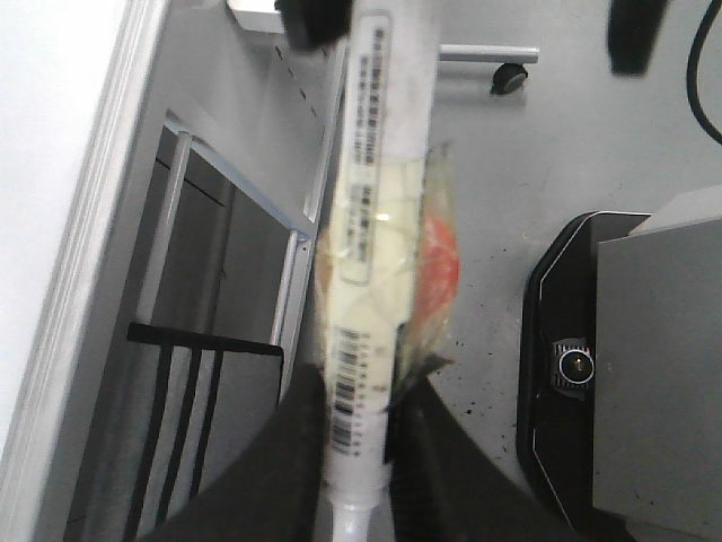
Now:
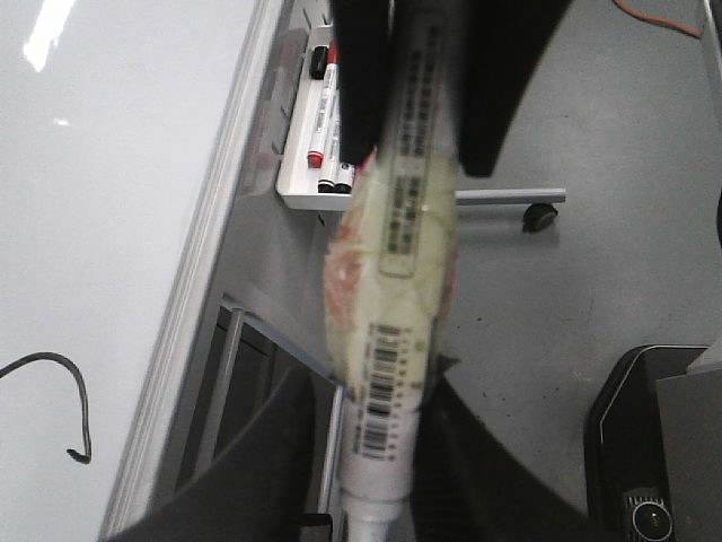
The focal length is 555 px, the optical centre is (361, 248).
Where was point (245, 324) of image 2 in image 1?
[193, 152]
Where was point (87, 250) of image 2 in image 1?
[0, 29]
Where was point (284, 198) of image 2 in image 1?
[236, 14]
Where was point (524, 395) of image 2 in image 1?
[472, 255]
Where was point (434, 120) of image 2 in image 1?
moved
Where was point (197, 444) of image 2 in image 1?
[144, 266]
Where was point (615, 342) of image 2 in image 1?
[565, 208]
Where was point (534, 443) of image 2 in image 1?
[477, 298]
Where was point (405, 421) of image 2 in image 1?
moved
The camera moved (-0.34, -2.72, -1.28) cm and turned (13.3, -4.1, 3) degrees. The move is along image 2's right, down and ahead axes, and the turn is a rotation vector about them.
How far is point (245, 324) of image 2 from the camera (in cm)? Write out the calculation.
In image 1: (193, 152)
Lens distortion: small
With the camera's turn undone = (193, 152) rotated by (-13.3, 4.1, -3) degrees = (236, 290)
Parallax in y = 290 - 324 = -34 px
Pixels from centre = 290 - 248 = 42 px
Depth = (focal length * move down - pixels from centre * move ahead) / parallax = (555 * (-2.72) - 42 * (-1.28)) / (-34) = (-1509.6 - (-53.76)) / (-34) = -1455.84 / (-34) = 42.8 cm
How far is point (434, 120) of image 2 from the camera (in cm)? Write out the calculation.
In image 1: it moved, so can't triangulate
Estimated depth ≈ 9.0 cm
